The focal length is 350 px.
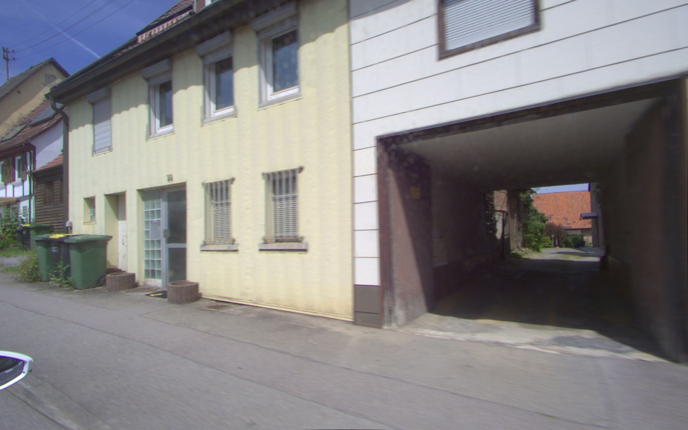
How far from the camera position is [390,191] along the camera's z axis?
180 inches

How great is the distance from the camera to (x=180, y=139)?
22.2 feet

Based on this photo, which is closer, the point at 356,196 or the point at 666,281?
the point at 666,281

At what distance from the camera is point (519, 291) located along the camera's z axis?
7.18 m

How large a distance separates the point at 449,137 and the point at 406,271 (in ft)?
5.76

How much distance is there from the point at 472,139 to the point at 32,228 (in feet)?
58.6

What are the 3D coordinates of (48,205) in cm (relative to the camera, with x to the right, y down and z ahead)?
(-1318, -71, 1565)

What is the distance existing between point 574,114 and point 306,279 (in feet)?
12.3

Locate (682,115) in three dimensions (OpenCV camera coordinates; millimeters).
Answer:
(2865, -861, 2982)

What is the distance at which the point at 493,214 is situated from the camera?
42.2 feet

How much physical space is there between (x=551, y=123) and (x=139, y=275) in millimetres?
7841

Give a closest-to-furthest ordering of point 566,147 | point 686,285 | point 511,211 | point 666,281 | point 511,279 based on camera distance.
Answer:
point 686,285, point 666,281, point 566,147, point 511,279, point 511,211

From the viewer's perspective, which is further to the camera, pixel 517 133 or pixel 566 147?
pixel 566 147

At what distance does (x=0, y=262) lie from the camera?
11.2m

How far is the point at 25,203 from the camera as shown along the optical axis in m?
16.9

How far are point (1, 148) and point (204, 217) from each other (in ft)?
64.2

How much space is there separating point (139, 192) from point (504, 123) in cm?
716

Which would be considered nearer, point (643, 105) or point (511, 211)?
point (643, 105)

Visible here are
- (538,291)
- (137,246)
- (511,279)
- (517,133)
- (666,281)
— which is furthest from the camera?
(511,279)

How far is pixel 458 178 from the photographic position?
8.05m

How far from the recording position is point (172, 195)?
23.3 feet

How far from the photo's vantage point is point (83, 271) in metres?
7.23

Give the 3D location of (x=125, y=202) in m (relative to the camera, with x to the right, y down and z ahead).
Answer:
(-5.18, -0.44, 8.32)
